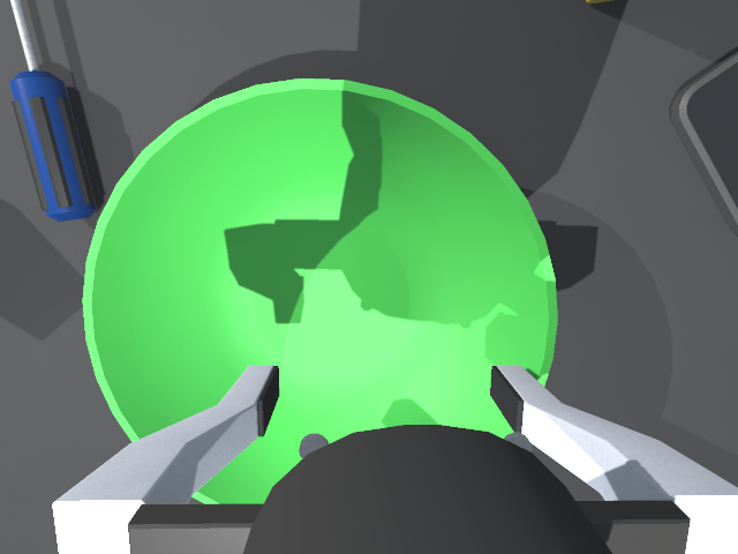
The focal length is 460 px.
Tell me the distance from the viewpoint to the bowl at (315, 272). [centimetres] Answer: That's 19.2cm.
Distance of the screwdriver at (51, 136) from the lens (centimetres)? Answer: Looks like 16.9cm.
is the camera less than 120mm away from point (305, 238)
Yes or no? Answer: No
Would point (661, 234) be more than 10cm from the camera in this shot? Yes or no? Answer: Yes
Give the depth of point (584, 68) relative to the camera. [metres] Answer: Approximately 0.179m.
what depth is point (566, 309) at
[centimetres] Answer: 19.8cm.
